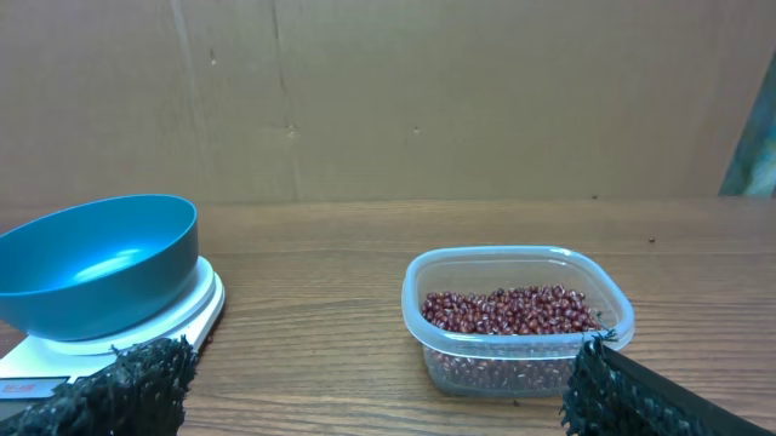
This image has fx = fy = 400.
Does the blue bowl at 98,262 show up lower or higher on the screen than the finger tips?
Higher.
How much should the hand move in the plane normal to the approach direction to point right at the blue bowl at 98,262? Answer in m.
Left 0.293 m, down 0.137 m.
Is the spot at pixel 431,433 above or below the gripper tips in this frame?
Below.
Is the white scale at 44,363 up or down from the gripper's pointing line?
Down.
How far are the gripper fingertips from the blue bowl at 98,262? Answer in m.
About 0.421 m.
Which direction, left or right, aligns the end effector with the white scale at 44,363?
Left.
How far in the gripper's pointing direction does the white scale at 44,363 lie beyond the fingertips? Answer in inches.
About 6.3 in.
